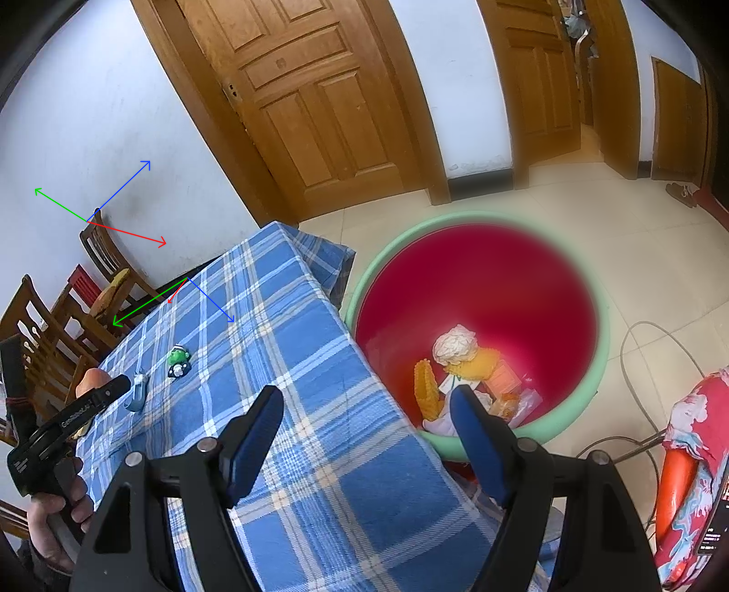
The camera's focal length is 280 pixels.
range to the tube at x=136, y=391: 26.4 cm
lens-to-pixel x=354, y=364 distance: 20.0 cm
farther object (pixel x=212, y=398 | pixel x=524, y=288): pixel x=524, y=288
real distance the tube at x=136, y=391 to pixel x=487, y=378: 48.3 cm
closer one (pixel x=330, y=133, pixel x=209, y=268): pixel x=209, y=268
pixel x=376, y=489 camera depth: 13.9 cm
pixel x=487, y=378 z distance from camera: 36.8 cm
